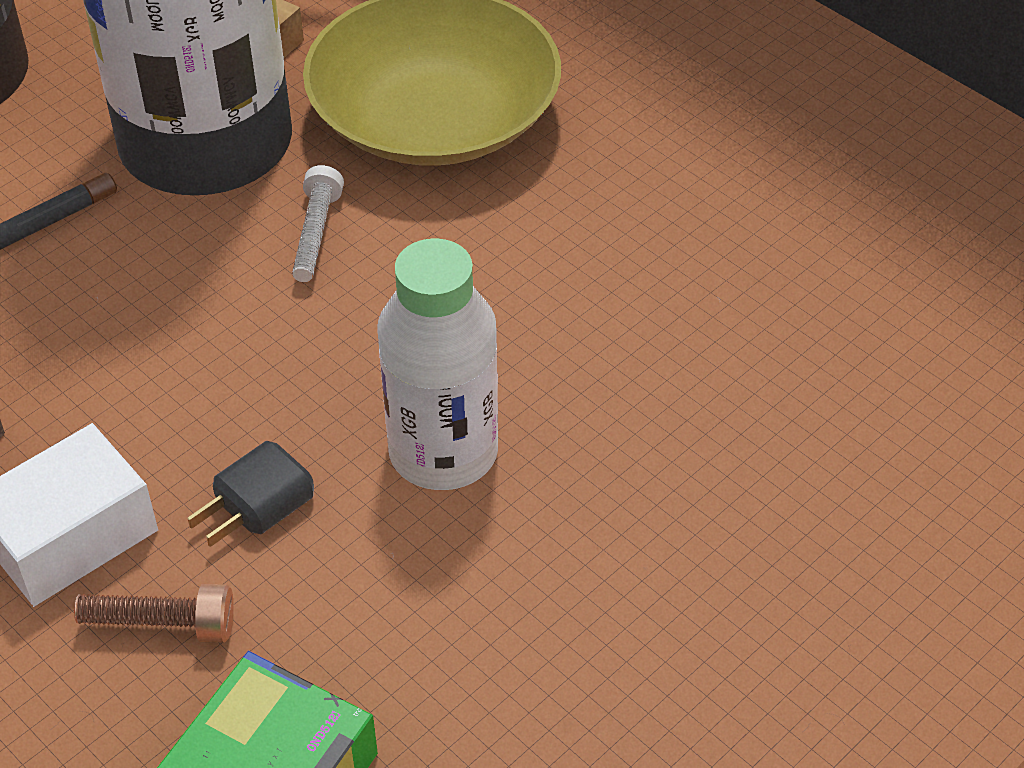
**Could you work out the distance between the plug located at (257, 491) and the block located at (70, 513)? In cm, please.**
7.6 centimetres

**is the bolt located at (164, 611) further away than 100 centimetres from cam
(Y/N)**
N

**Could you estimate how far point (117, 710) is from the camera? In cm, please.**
70.6 centimetres

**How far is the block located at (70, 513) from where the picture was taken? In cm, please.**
72.6 centimetres

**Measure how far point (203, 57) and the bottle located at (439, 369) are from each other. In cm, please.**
21.5 centimetres

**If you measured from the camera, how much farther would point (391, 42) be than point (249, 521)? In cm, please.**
19.5 centimetres

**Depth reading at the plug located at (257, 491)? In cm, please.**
75.3 centimetres

